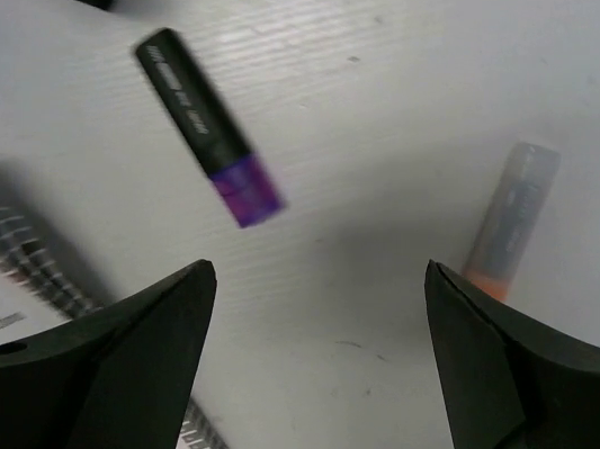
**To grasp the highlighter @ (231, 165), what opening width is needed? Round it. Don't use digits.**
three centimetres

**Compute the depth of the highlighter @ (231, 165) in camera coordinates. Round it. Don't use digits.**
twenty-two centimetres

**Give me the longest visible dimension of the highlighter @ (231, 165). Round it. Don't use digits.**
eleven centimetres

